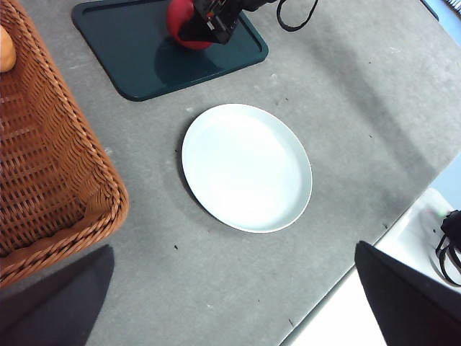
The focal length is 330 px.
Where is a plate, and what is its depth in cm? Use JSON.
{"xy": [247, 166], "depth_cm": 44.8}
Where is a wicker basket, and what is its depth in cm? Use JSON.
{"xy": [65, 196], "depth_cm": 34.2}
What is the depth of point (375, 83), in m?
0.649
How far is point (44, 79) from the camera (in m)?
0.333
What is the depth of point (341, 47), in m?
0.654
